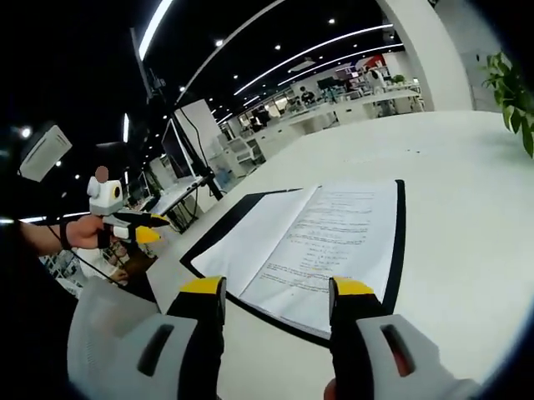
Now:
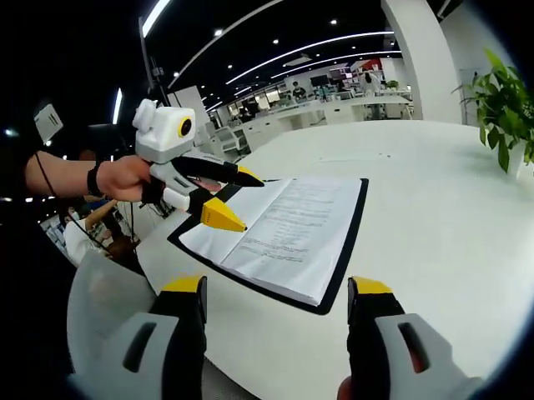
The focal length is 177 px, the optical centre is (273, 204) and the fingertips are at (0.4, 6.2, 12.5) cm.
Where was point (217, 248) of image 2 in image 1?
[235, 277]
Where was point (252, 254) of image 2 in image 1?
[278, 285]
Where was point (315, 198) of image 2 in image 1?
[348, 208]
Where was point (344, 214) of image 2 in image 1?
[385, 225]
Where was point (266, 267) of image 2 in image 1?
[298, 303]
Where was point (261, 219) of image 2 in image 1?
[286, 238]
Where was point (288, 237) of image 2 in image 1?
[322, 261]
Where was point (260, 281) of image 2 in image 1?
[292, 321]
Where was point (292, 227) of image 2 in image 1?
[325, 248]
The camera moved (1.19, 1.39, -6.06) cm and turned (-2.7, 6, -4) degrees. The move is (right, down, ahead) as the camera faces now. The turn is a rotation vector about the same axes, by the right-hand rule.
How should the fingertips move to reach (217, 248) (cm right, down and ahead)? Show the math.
Same point in image 1: (235, 277)
Lens distortion: too large to triangulate
Depth ≈ 33.0 cm
Right of the camera ≈ -11.2 cm
Down from the camera ≈ 8.8 cm
Offset = (right, down, depth) − fingertips = (-11.2, 8.8, 33.0) − (0.4, 6.2, 12.5) = (-11.6, 2.6, 20.5) cm
Between the fingers? no
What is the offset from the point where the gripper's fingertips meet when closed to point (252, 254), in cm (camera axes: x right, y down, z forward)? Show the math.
Same point in image 1: (278, 285)
Lens distortion: too large to triangulate
Depth ≈ 28.6 cm
Right of the camera ≈ -3.6 cm
Down from the camera ≈ 8.5 cm
Offset = (right, down, depth) − fingertips = (-3.6, 8.5, 28.6) − (0.4, 6.2, 12.5) = (-4.0, 2.3, 16.1) cm
Between the fingers? no
